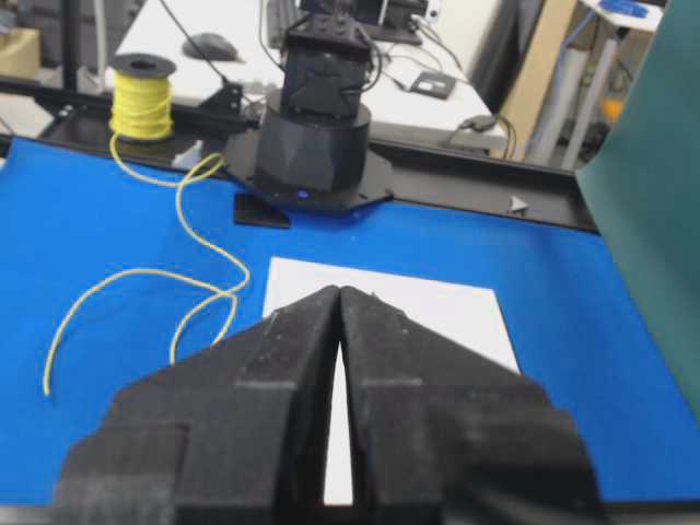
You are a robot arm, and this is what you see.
From the lens, the spot at pixel (311, 113) is about 632 mm away.
From the lens, the spot at pixel (457, 142) is about 1024 mm away.
From the lens, the spot at pixel (556, 247) is about 701 mm away.
From the lens, the spot at pixel (398, 119) is about 1013 mm away.
